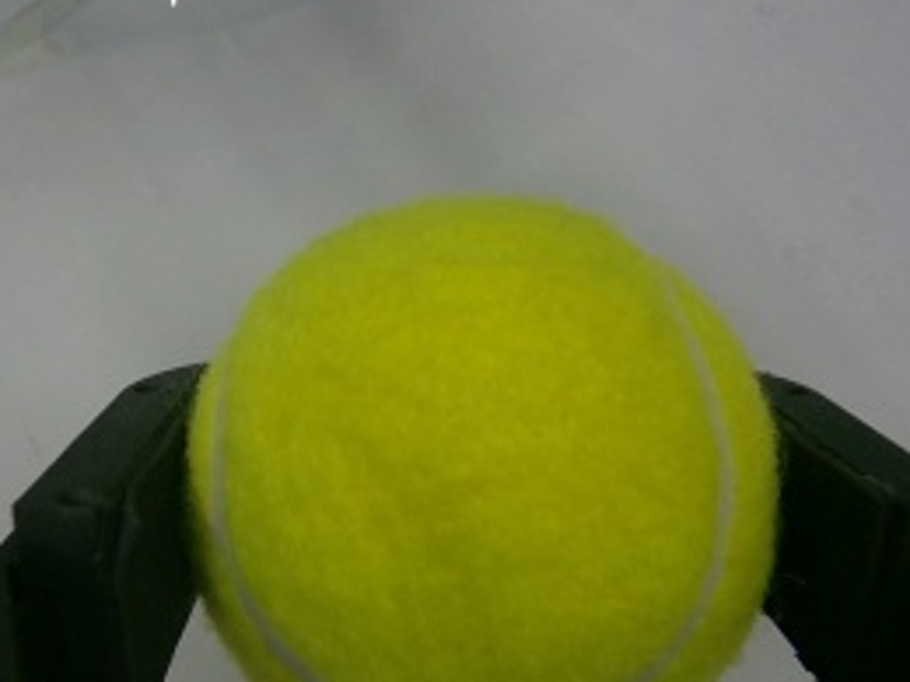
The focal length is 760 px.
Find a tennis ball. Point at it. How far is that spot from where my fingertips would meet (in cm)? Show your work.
Where the fingertips would meet: at (457, 428), depth: about 11.2 cm
Tennis ball: at (484, 435), depth: about 6.9 cm
Forward = object depth - fingertip depth = 6.9 - 11.2 = -4.3 cm
Right of the fingertips: about -0.1 cm
Down from the fingertips: about -0.2 cm
Straight-line distance = sqrt(forward^2 + right^2 + down^2) = sqrt((-4.3)^2 + (-0.1)^2 + (-0.2)^2) = 4.3 cm
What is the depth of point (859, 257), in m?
0.162
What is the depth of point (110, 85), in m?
0.167
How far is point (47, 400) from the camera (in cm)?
14.7
